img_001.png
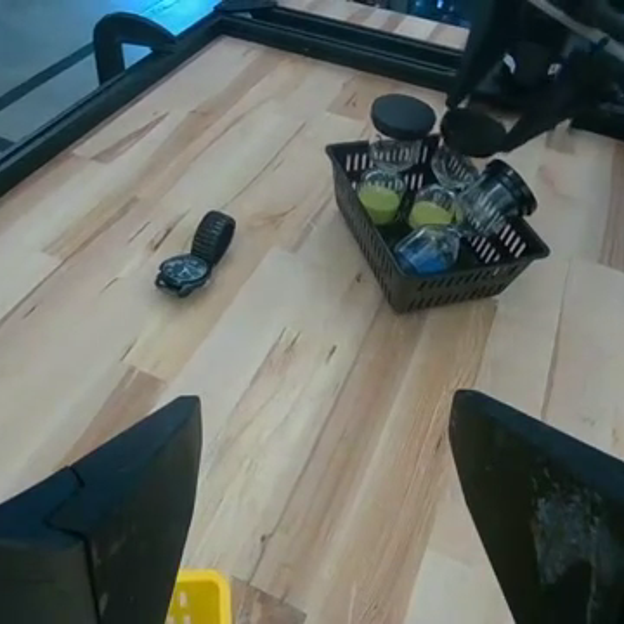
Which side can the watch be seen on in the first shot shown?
left
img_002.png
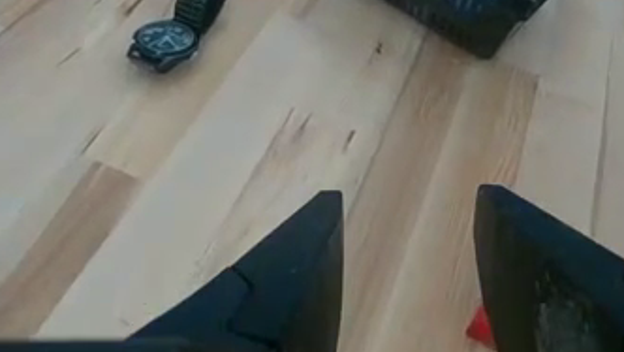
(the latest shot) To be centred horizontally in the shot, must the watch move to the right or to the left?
right
